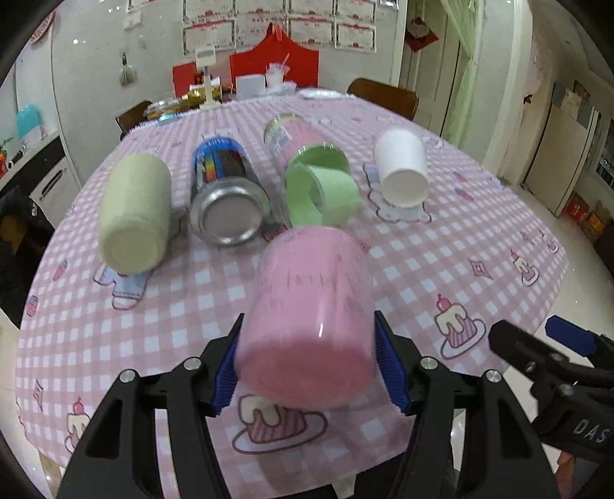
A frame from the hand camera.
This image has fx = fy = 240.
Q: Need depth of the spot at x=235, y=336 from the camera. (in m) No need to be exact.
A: About 0.09 metres.
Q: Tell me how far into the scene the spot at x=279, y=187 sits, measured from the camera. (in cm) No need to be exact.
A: About 26 centimetres.
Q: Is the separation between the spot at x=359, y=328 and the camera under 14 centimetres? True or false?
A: True.
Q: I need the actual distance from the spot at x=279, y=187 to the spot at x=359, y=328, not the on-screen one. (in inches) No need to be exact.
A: About 9 inches.
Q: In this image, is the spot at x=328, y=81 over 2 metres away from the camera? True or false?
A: False.
